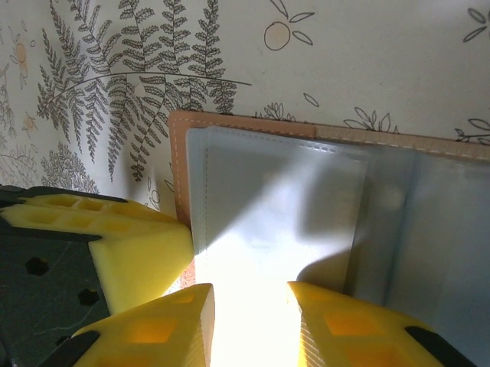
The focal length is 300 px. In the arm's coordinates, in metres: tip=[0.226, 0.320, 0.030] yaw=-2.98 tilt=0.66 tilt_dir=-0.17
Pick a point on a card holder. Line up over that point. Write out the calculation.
Card holder: pixel (378, 225)
Where the gripper would land: (274, 277)
Gap right in the picture ≈ 0.032 m
Gap up in the picture ≈ 0.026 m
Picture right, in the arm's axes = (cos(yaw), sin(yaw)) = (cos(-2.98), sin(-2.98)) = (-0.987, -0.161)
Picture up, in the arm's axes = (-sin(yaw), cos(yaw)) = (0.161, -0.987)
Move = gap right * picture right + gap up * picture up = 0.032 * (-0.987, -0.161) + 0.026 * (0.161, -0.987) = (-0.027, -0.031) m
New position = tip + move = (0.226, 0.320) + (-0.027, -0.031) = (0.199, 0.289) m
Distance to move = sqrt((-0.027)^2 + (-0.031)^2) = 0.041 m
Lined up to begin with (within 0.02 m)? 0.041 >= 0.02, so no
